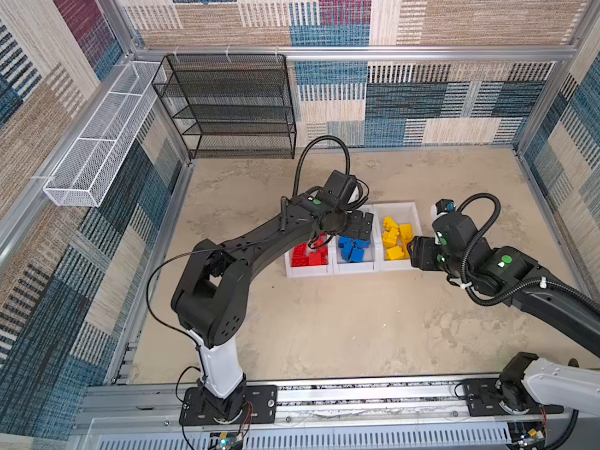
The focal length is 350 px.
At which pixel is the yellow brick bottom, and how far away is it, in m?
(394, 254), 0.930 m
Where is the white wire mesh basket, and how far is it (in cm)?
(85, 176), 71.3 cm
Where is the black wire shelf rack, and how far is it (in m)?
(223, 106), 1.118 m
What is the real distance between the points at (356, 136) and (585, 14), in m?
0.709
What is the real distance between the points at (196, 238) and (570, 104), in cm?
115.0
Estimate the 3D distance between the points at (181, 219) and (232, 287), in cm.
69.8
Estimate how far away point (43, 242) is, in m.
0.671
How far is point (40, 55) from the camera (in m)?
0.668
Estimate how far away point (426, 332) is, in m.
0.842
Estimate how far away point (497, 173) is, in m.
1.152
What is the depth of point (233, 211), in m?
1.073
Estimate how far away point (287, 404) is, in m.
0.764
